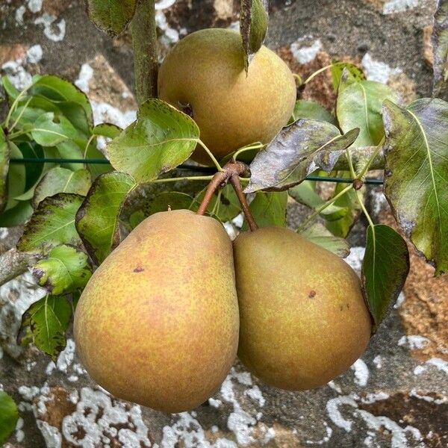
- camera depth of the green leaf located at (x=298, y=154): 42.7 centimetres
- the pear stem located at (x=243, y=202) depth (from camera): 46.0 centimetres
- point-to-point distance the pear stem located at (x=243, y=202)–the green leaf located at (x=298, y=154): 4.6 centimetres
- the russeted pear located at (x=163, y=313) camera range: 41.1 centimetres
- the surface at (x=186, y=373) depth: 41.5 centimetres
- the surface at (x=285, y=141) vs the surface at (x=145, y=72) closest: The surface at (x=285, y=141)
